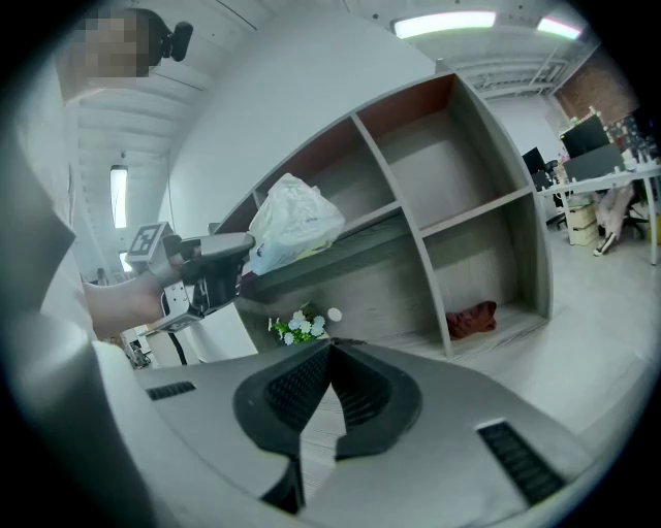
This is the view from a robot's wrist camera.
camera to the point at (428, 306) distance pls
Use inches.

15.0 in

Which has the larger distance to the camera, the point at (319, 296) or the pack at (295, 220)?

the point at (319, 296)

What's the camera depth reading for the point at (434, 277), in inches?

9.9 in

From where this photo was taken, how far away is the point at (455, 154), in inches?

11.0 in

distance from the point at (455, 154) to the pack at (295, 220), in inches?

16.9 in

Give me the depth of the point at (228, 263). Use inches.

8.5 in

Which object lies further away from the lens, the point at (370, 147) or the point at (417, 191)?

the point at (417, 191)

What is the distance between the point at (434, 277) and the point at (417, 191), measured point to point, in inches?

8.9 in

